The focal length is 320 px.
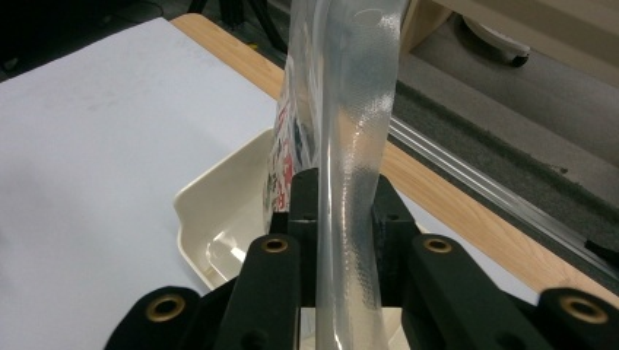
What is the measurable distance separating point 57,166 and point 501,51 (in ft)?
6.06

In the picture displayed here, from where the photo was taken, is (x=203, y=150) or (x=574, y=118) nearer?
(x=203, y=150)

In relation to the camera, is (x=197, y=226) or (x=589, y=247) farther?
(x=589, y=247)

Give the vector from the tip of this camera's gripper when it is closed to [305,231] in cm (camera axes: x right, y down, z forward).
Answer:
(-1.0, 0.7, -3.5)

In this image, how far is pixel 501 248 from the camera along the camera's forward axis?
36.4 cm

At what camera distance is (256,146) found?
290mm

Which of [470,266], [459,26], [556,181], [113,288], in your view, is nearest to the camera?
[470,266]

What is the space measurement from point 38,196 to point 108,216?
8.3 centimetres

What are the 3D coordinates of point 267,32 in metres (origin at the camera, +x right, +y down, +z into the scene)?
(-0.186, -0.642, 1.431)

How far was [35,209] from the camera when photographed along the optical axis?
0.33m

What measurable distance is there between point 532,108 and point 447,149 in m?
0.50

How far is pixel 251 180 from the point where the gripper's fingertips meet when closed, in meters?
0.22

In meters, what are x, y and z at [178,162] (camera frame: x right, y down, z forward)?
(-0.153, -0.014, 0.372)

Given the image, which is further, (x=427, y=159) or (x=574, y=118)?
(x=574, y=118)

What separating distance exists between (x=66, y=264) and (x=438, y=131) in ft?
4.07

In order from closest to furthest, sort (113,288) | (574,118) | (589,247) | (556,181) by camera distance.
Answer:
(113,288)
(589,247)
(556,181)
(574,118)

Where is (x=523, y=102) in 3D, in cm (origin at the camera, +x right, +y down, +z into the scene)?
(94.2, -31.6, 138.3)

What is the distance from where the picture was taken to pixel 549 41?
40.64 inches

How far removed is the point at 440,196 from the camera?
0.40 m

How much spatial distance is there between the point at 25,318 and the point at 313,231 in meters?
0.34

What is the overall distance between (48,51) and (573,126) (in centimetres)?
220.4

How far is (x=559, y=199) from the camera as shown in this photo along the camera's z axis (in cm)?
112.0

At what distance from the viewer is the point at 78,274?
297 mm

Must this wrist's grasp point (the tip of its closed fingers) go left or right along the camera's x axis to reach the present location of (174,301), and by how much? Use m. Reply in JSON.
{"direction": "left", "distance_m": 0.033}

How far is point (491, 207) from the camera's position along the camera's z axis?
3.556 feet

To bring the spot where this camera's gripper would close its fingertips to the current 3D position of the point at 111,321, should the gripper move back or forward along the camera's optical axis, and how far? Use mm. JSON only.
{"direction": "forward", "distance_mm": 166}

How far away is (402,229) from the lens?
0.08 meters
